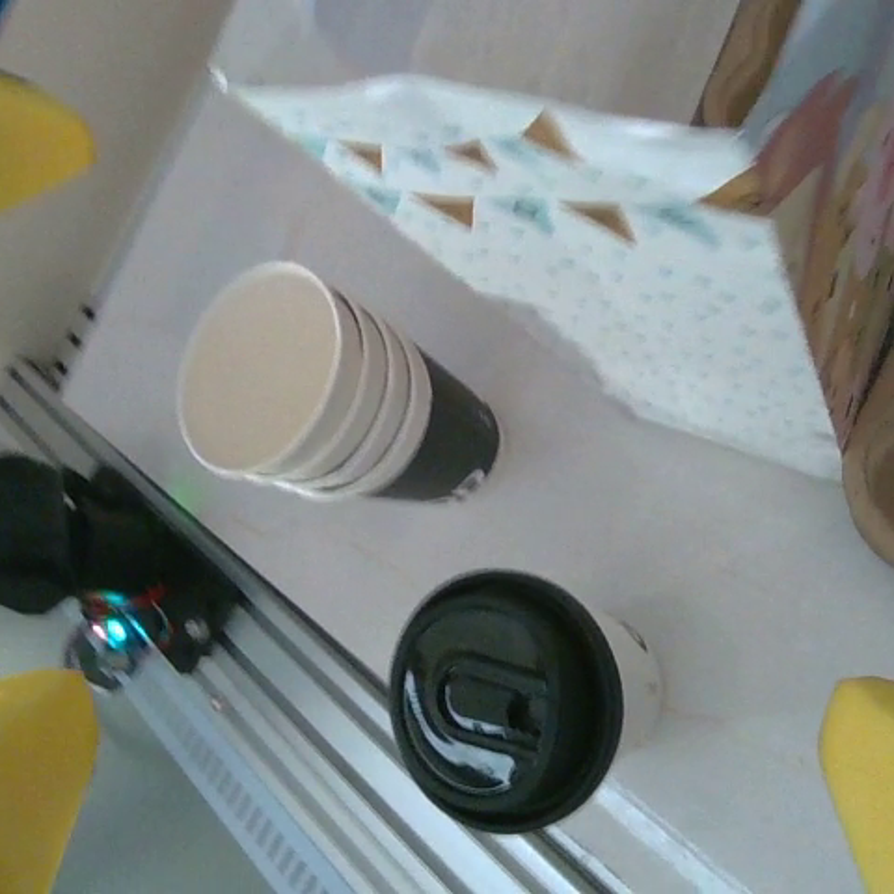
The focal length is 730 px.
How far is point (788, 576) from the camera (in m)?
0.316
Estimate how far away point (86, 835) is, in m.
0.521
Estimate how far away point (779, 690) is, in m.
0.308
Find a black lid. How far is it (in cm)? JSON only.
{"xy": [507, 699], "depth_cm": 24.0}
